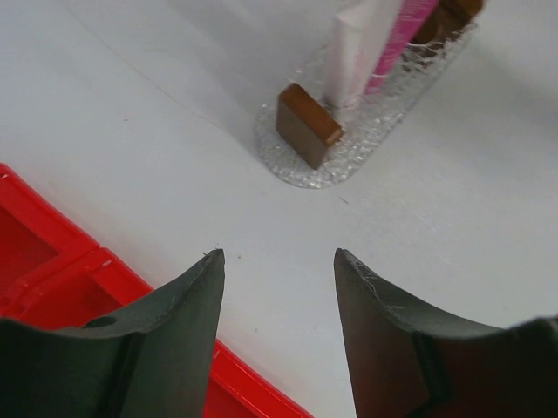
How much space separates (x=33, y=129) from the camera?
334mm

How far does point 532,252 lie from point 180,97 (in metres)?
0.40

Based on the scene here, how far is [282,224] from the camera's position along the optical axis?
337 mm

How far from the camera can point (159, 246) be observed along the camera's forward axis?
0.33 m

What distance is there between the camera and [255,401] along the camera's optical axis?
27.4 centimetres

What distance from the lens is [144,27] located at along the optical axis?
0.35 meters

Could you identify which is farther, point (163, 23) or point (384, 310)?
point (163, 23)

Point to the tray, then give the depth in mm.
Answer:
[305,170], 343 mm

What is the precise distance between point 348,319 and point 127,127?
30.9cm

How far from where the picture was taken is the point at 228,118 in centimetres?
34.7

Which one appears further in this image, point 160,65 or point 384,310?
point 160,65

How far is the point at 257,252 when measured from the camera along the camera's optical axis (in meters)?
0.33

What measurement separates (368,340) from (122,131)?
32.9 centimetres

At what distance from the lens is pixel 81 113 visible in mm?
339

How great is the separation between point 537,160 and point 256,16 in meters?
0.34

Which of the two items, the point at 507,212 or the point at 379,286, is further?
the point at 507,212

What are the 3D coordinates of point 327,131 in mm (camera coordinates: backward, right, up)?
(-265, 35, 63)

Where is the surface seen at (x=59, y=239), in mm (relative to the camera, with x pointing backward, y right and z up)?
(-281, -185, -23)
